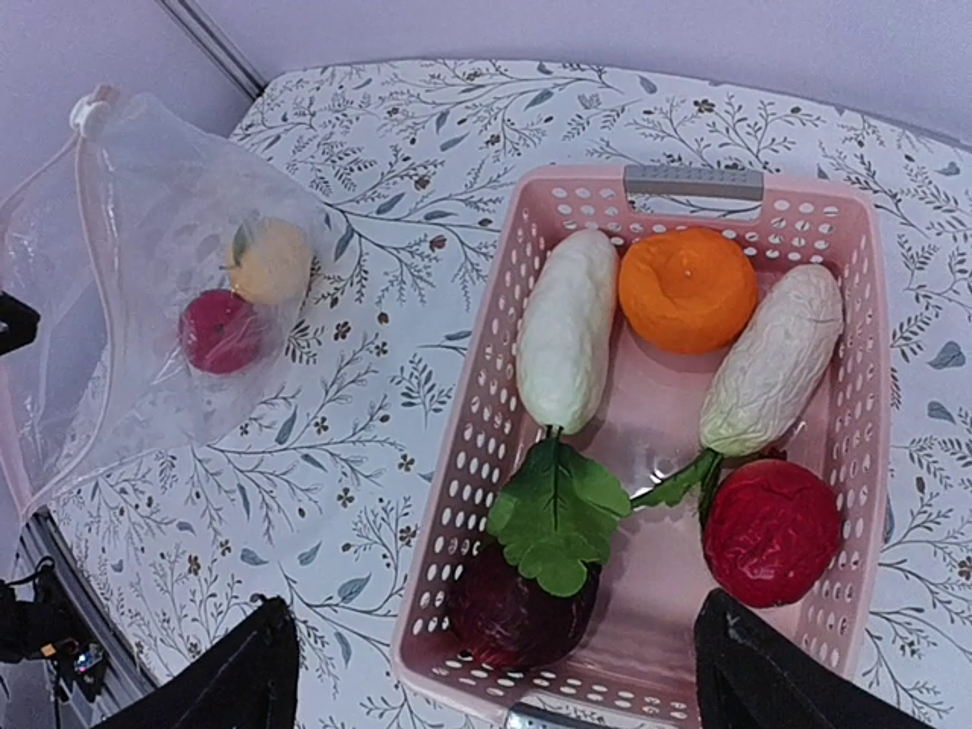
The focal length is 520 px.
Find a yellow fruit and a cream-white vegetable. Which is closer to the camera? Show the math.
Yellow fruit: at (268, 257), depth ~ 39.9 cm
Cream-white vegetable: at (568, 318), depth ~ 28.0 cm
Comparison: 28.0 < 39.9
Closer: cream-white vegetable
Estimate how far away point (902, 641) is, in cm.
20.0
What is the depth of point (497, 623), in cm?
22.1
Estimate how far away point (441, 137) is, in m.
0.456
